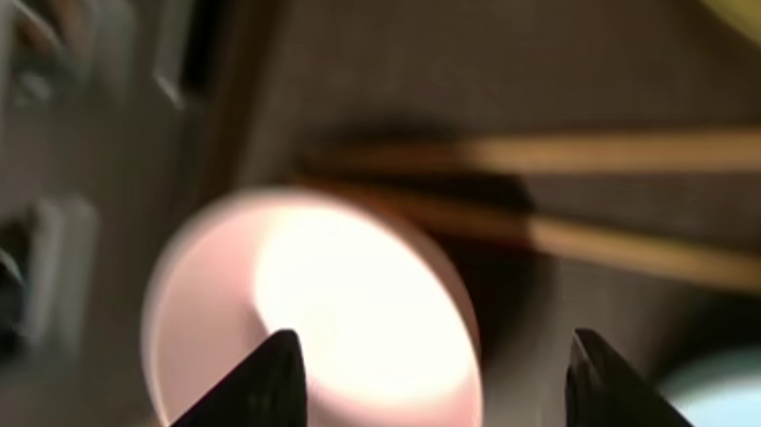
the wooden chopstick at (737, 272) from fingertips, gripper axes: 4.0in to the right / 2.2in down / 4.2in forward.
